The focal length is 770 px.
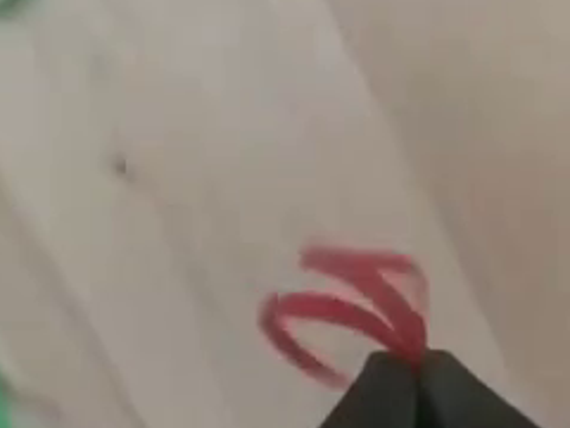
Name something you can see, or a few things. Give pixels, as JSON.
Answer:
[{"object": "thin red rubber band", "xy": [345, 312]}]

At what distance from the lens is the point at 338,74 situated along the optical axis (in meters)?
0.183

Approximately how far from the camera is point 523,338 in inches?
7.25

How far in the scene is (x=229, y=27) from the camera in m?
0.186

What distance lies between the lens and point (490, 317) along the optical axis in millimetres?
185

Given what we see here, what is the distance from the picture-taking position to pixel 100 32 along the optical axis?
19.0cm

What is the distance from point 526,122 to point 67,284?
0.120 meters

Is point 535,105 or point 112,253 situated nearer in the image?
point 535,105

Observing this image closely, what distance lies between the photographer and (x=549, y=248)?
0.181 metres

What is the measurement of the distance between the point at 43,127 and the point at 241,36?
5.4 cm

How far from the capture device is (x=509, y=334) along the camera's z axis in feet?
0.605

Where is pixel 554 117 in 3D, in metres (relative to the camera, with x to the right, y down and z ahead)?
(0.062, -0.022, 0.177)

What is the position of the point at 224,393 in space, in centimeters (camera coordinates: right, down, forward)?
(-1.6, 4.6, 19.8)

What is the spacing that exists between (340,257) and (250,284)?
24 millimetres

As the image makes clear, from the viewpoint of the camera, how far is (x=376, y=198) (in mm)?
185

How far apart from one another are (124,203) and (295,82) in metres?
0.052
